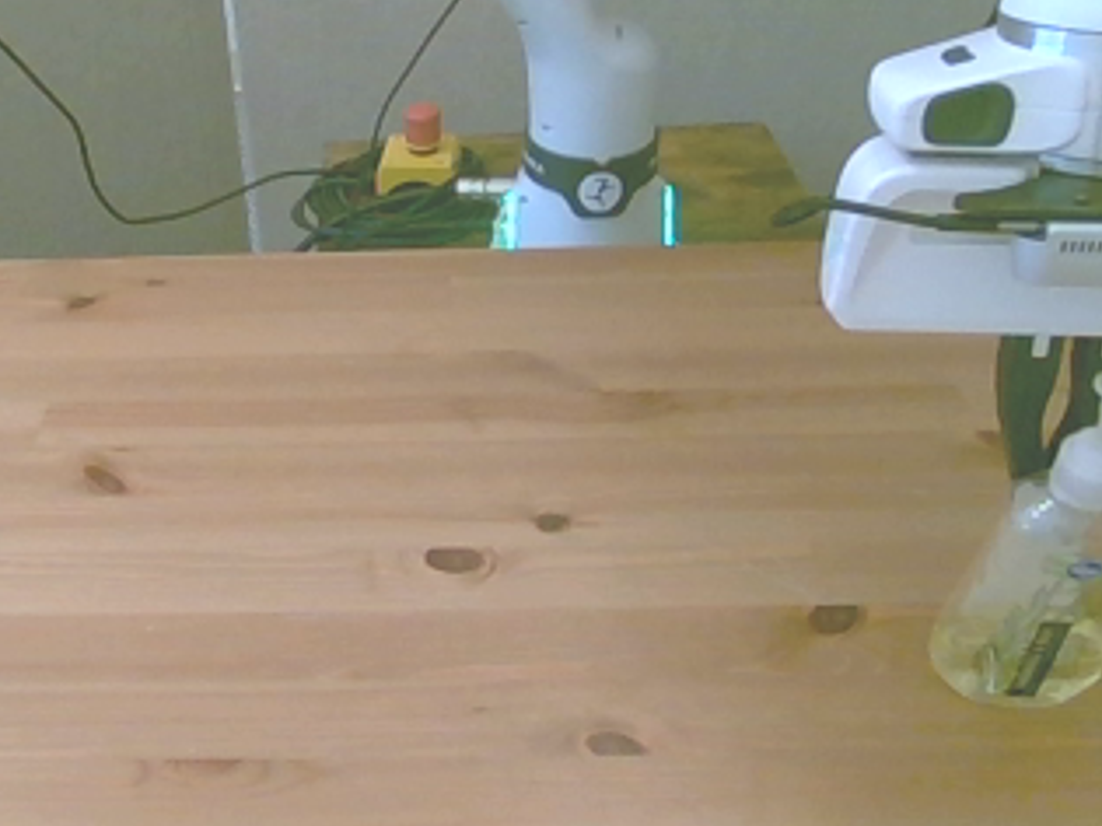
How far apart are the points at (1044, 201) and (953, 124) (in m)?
0.06
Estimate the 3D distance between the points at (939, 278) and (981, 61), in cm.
8.6
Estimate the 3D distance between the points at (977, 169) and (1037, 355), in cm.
9.2
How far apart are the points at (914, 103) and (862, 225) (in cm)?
5.3
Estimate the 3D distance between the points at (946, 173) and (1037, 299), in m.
0.07
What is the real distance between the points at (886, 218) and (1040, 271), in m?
0.06
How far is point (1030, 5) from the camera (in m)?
0.50
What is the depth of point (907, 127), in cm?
51.6
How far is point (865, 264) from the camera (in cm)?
55.2
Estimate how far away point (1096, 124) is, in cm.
49.6
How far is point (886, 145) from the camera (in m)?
0.54
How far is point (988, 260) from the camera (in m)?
0.55
